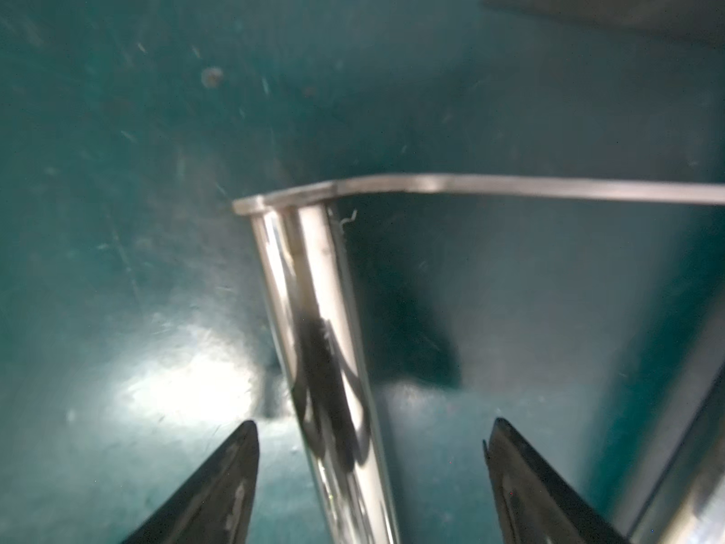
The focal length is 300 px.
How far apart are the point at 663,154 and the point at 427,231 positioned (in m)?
0.081

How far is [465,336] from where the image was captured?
0.105 m

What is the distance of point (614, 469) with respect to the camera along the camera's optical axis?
0.124 m

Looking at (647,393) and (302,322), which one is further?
(647,393)

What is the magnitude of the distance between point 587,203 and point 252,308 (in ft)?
0.370

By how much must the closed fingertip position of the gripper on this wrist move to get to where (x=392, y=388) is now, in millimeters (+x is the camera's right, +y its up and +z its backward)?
(8, 11, -11)

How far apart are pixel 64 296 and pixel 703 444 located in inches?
8.30

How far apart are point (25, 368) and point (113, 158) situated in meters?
0.067

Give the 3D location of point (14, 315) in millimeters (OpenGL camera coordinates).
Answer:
(-102, -12, -92)

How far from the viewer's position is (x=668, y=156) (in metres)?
0.097

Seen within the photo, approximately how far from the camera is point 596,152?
0.095 m

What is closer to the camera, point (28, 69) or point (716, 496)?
point (28, 69)

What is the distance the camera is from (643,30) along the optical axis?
0.288 ft

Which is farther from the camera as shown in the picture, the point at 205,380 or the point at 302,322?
the point at 205,380

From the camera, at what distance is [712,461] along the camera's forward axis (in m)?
0.101

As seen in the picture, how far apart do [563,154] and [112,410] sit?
16.3 centimetres

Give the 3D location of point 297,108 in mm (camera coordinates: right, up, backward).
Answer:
(-18, 43, -85)

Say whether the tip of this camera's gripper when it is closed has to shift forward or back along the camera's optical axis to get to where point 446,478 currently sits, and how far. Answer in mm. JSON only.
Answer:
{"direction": "forward", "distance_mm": 22}

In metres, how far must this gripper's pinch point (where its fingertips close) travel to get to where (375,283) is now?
0.046

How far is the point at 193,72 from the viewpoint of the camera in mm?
81

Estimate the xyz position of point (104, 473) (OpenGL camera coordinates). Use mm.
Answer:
(-87, -63, -106)

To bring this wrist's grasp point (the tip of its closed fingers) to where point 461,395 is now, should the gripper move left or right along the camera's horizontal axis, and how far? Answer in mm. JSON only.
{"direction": "right", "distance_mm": 34}

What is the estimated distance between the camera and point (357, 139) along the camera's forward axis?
0.289 ft

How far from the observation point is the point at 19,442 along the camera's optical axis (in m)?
0.101
